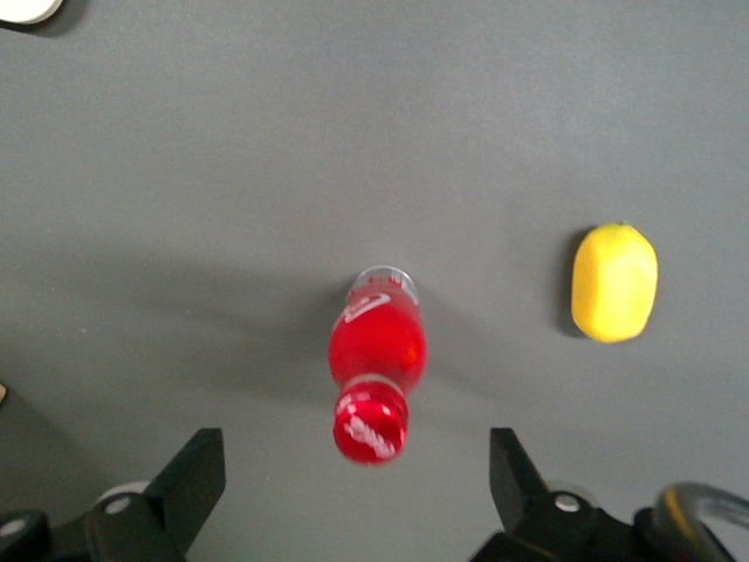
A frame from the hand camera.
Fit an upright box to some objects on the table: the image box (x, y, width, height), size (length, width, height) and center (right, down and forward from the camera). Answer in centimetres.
red plastic bottle: [329, 266, 98, 199], [4.7, 3.6, 18.5], [0.2, 2.7, 24.9] cm
yellow lemon: [571, 222, 87, 121], [7.9, 4.4, 4.5], [16.0, -0.1, 30.9] cm

